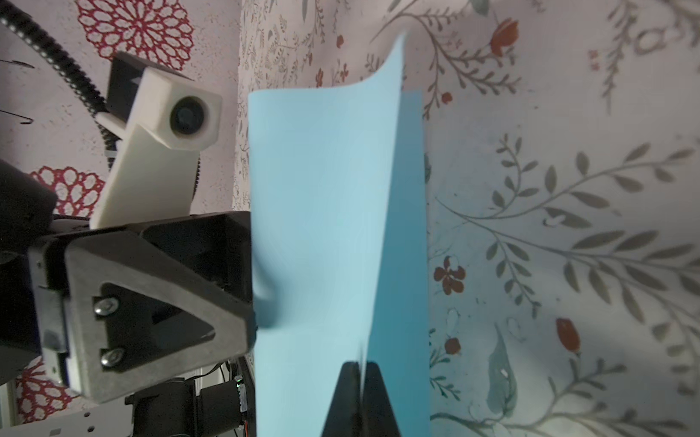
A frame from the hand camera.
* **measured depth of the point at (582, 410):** 86 millimeters
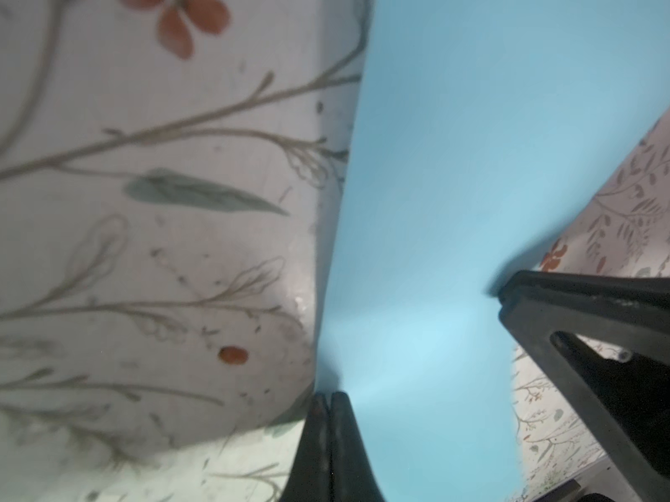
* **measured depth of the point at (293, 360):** 83 millimeters
